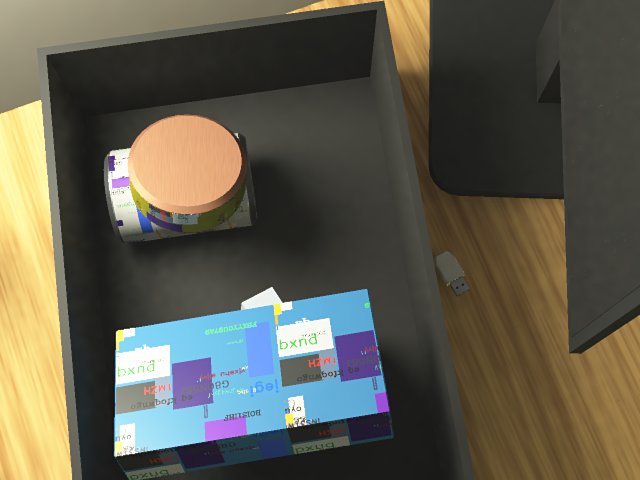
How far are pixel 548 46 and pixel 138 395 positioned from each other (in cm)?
42.5

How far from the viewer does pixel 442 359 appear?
0.677m

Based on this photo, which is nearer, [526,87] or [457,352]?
[457,352]

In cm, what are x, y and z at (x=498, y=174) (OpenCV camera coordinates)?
(14.8, -5.4, 82.9)

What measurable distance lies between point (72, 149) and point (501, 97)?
1.169 ft

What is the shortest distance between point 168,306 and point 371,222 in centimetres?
17.9

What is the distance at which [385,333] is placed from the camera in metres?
0.800

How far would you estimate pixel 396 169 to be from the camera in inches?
30.45

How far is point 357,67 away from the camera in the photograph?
33.05 inches

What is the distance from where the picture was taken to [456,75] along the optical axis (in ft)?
2.800

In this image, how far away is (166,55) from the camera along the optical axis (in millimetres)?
768

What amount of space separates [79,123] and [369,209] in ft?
0.823

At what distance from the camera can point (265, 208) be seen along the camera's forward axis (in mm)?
829

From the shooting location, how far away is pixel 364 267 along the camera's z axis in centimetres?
81.5

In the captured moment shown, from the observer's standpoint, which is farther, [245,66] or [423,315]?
[245,66]

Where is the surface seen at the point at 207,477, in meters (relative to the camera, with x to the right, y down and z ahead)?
(-0.086, 0.182, 0.769)

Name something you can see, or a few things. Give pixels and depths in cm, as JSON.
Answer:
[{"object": "box", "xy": [249, 386], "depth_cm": 65.6}, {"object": "plug", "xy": [451, 273], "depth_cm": 80.7}]

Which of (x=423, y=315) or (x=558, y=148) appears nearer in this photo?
(x=423, y=315)
